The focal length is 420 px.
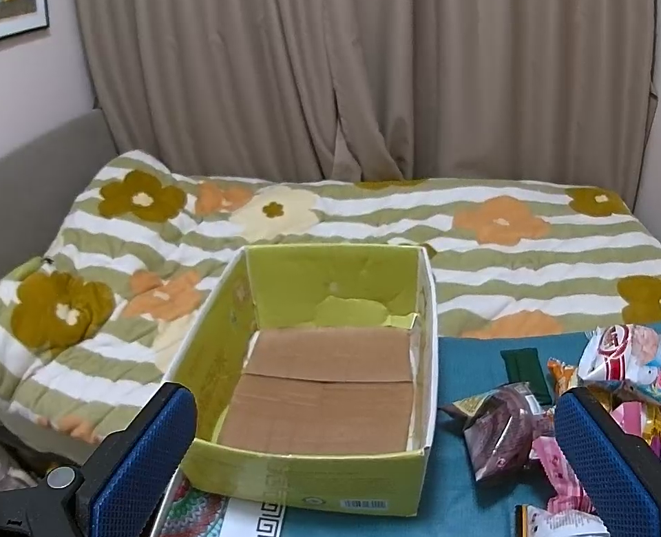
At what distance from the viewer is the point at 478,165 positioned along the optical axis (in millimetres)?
1442

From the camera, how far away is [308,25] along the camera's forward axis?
4.050 feet

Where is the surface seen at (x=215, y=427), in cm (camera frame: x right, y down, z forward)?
(-14.4, 19.3, 47.9)

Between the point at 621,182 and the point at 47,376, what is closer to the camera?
the point at 47,376

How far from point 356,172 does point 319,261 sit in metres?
0.956

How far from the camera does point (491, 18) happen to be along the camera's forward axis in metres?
1.156

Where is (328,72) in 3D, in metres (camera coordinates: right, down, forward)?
(-0.018, -0.665, 1.335)

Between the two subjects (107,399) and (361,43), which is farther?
(361,43)

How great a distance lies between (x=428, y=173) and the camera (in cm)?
153.9

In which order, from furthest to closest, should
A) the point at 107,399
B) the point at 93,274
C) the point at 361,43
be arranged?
the point at 361,43 > the point at 93,274 > the point at 107,399

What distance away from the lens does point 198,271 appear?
115.5 cm

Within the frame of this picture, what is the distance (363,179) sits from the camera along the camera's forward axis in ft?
4.920

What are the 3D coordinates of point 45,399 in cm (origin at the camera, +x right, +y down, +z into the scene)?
(-63.2, 27.8, 74.1)

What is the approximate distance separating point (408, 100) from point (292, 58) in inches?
16.61

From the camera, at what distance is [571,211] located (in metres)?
1.287

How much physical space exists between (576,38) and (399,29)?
0.642 m

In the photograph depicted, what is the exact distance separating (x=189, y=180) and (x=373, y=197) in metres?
0.666

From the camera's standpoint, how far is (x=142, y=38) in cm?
128.1

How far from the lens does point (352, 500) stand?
36.5 cm

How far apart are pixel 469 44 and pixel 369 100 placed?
401mm

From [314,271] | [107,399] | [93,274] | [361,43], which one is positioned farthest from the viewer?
[361,43]

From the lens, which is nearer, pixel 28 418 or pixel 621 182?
pixel 28 418

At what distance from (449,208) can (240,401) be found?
1018mm
